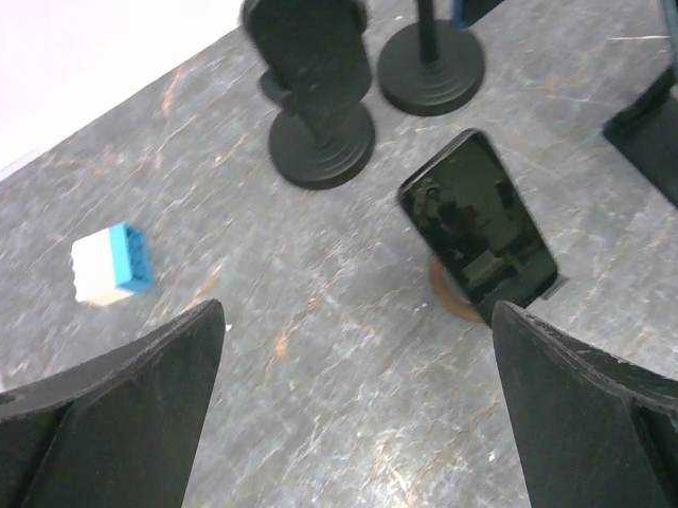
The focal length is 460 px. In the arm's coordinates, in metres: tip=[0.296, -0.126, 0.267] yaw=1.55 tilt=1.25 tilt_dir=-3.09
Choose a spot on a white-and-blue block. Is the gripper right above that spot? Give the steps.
White-and-blue block: at (109, 261)
Spot straight below the gripper: (424, 382)
Gap right in the image ≈ -0.295 m
Gap up in the image ≈ 0.115 m
Image right, in the arm's axes = (cos(yaw), sin(yaw)) = (cos(1.55), sin(1.55)) = (0.021, 1.000)
Image up, in the arm's axes = (-sin(yaw), cos(yaw)) = (-1.000, 0.021)
Move = gap right * image right + gap up * image up = -0.295 * (0.021, 1.000) + 0.115 * (-1.000, 0.021) = (-0.121, -0.293) m
Goal = tip + move = (0.296, -0.126) + (-0.121, -0.293) = (0.175, -0.419) m
Length of the move = sqrt((-0.121)^2 + (-0.293)^2) = 0.317 m
Lined up (within 0.02 m)? 0.317 >= 0.02, so no
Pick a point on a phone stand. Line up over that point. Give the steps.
Phone stand: at (431, 68)
Spot straight below the gripper: (424, 382)
Gap right in the image ≈ 0.025 m
Gap up in the image ≈ 0.302 m
Image right, in the arm's axes = (cos(yaw), sin(yaw)) = (cos(1.55), sin(1.55)) = (0.021, 1.000)
Image up, in the arm's axes = (-sin(yaw), cos(yaw)) = (-1.000, 0.021)
Move = gap right * image right + gap up * image up = 0.025 * (0.021, 1.000) + 0.302 * (-1.000, 0.021) = (-0.301, 0.031) m
Goal = tip + move = (0.296, -0.126) + (-0.301, 0.031) = (-0.005, -0.095) m
Length of the move = sqrt((-0.301)^2 + 0.031^2) = 0.303 m
Lined up already (within 0.02 m)? 0.303 >= 0.02, so no
